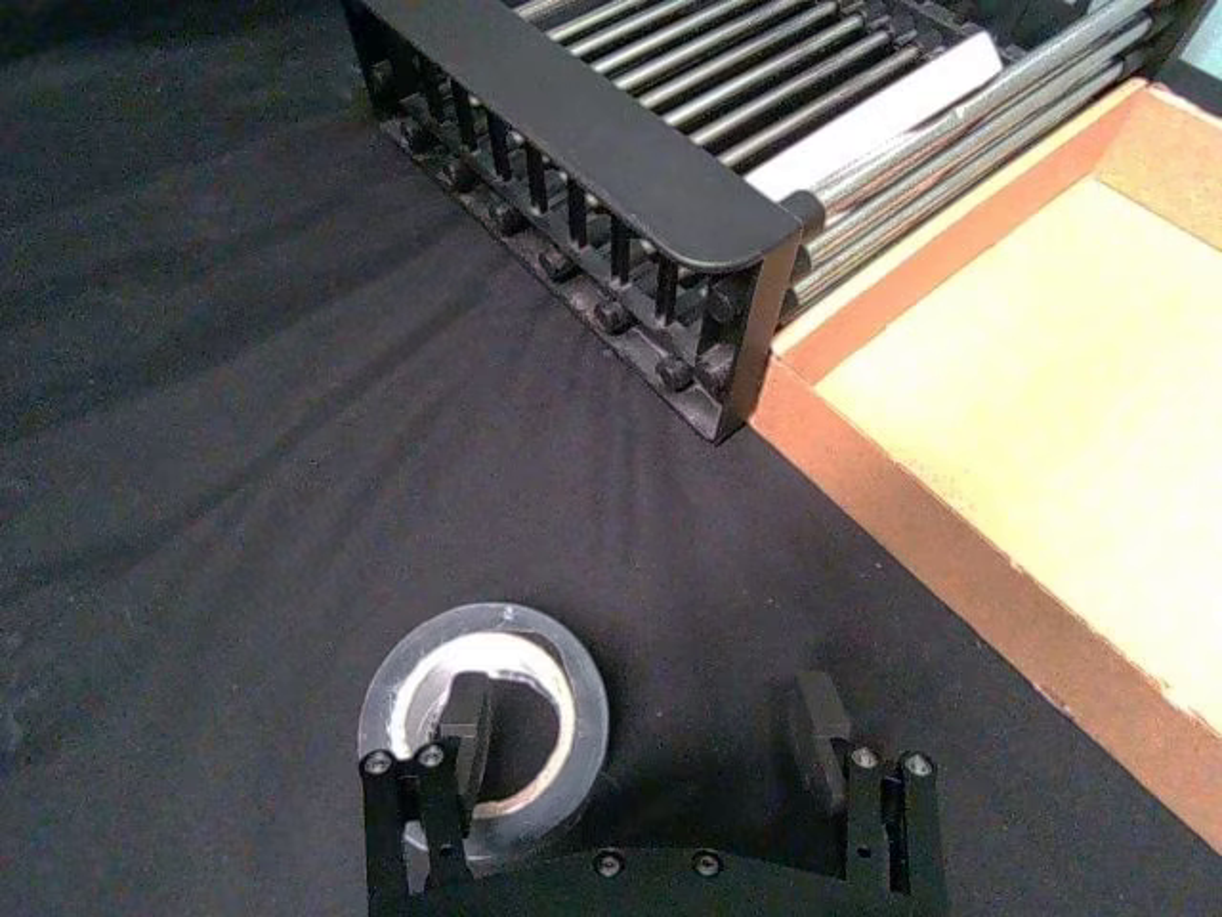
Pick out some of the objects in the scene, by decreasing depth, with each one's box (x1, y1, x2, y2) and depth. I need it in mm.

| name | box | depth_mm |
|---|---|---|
| grey tape roll | [357, 604, 609, 862] | 182 |
| black metal rack | [342, 0, 1023, 441] | 168 |

